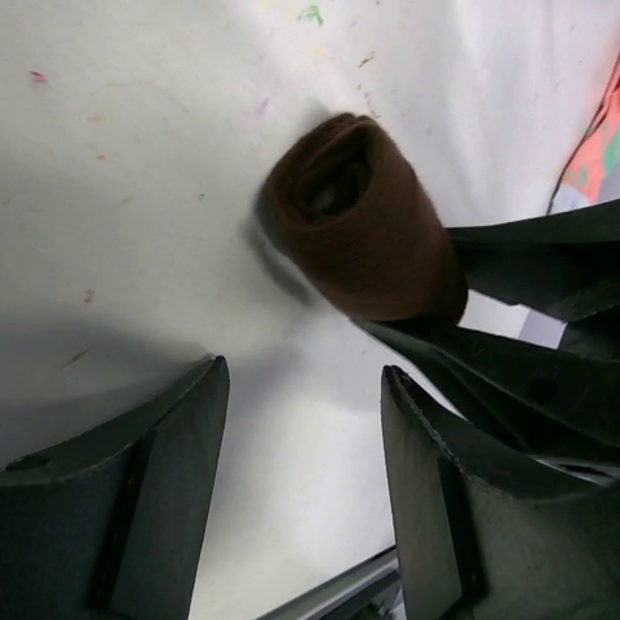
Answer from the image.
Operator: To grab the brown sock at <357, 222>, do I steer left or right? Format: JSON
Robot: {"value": "right"}
